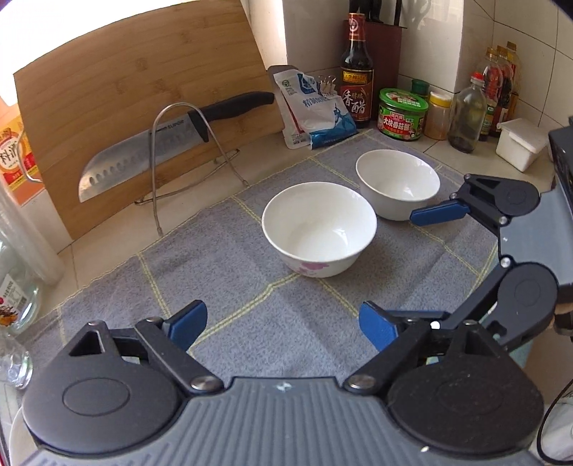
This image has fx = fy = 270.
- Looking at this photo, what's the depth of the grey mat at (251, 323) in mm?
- 247 mm
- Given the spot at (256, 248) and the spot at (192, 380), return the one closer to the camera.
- The spot at (192, 380)
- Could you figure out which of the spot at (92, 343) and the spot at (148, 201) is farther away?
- The spot at (148, 201)
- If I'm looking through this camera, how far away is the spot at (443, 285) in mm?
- 256 mm
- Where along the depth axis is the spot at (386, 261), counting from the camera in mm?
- 283 mm
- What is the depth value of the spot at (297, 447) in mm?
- 38 mm
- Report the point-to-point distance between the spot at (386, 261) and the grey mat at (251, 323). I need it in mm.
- 161 mm
